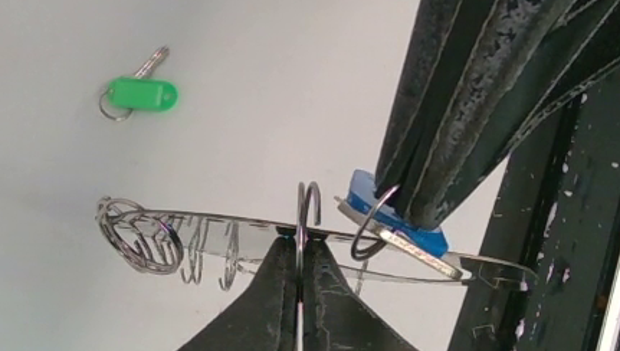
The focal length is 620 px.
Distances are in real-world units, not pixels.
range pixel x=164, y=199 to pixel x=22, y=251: 97mm
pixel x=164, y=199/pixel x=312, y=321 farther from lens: Pixel x=164, y=199
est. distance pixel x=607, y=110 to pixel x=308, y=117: 204mm
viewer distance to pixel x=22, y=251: 396mm
